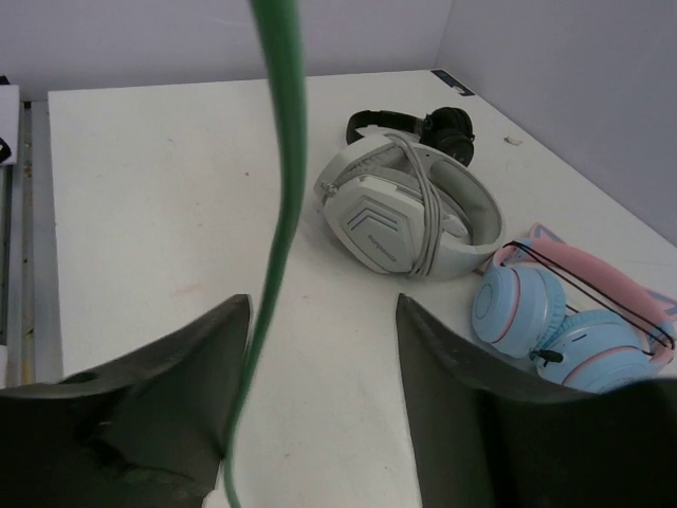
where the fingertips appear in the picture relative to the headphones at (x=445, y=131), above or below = below
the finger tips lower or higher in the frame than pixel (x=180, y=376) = higher
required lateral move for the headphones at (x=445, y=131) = right
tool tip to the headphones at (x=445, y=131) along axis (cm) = 37.5
